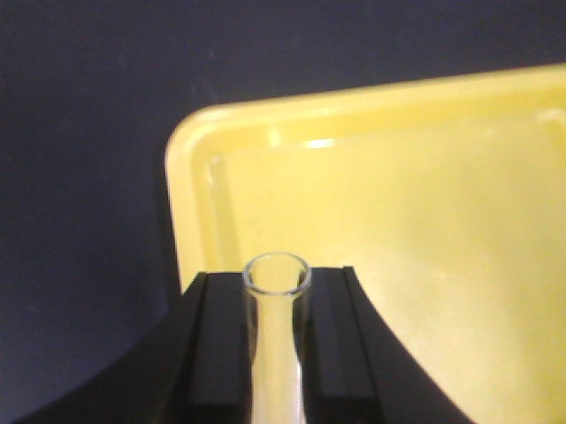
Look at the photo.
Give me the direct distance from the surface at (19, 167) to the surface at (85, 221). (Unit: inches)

2.3 in

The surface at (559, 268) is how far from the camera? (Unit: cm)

31.1 cm

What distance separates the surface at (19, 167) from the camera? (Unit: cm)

28.5 cm

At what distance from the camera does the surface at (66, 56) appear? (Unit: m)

0.310 m

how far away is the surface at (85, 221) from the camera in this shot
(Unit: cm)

28.0 cm

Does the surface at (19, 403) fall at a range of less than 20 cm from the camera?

no

